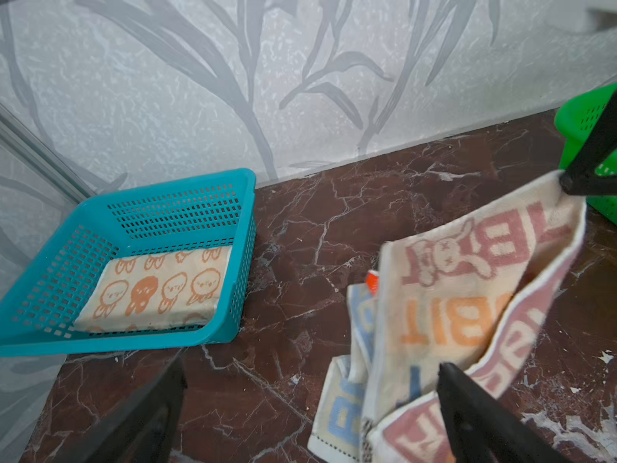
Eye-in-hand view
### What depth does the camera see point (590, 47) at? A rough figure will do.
It's 473 millimetres away.

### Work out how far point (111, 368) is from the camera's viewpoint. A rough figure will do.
Close to 387 millimetres.

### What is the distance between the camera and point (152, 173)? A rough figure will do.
The camera is 555 millimetres from point (152, 173).

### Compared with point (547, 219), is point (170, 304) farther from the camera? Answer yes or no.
Yes.

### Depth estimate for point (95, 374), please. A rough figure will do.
It's 386 millimetres away.

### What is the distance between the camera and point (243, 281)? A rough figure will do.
Roughly 392 millimetres from the viewpoint.

